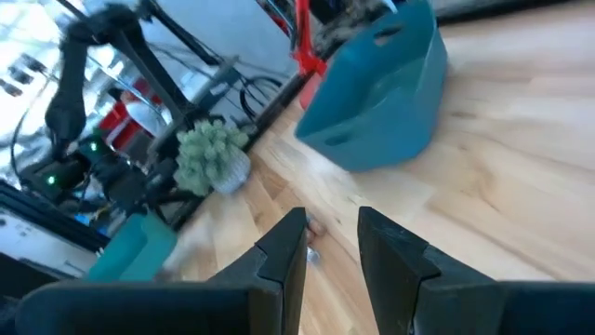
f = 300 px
How far does the spot at (471, 129) lie from the point of view of this shot? approx. 280 mm
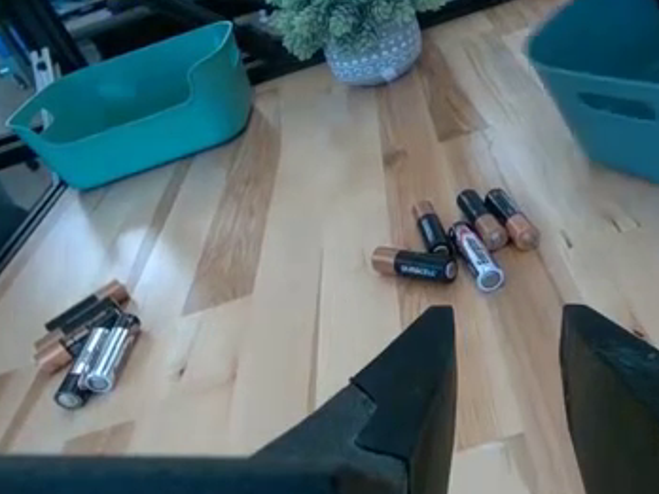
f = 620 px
How far does the spot at (59, 14) lie from the point of view of this shot? approx. 706 mm
